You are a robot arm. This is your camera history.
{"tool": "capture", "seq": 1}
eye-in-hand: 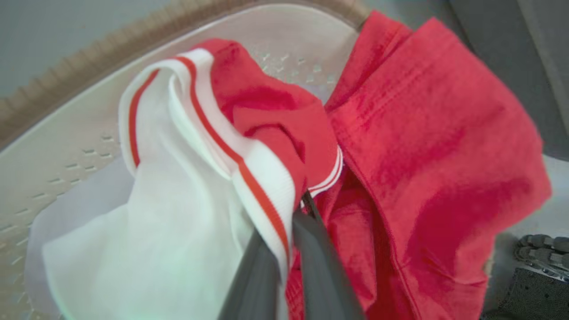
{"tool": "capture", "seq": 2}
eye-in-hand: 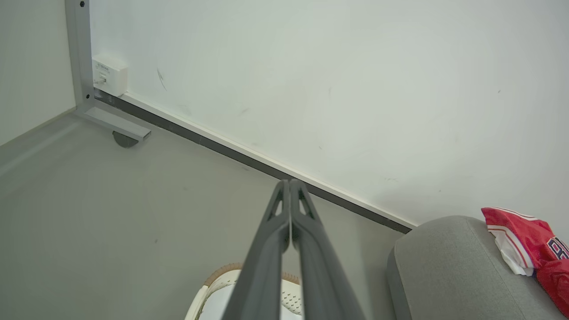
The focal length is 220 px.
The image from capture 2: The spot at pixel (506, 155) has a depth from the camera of 26 in.
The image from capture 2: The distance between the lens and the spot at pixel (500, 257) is 18 in.
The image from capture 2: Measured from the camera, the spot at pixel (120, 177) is 22 in away.
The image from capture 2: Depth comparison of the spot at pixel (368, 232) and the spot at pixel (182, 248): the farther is the spot at pixel (368, 232).
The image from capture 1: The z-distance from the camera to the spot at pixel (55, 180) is 5 in.
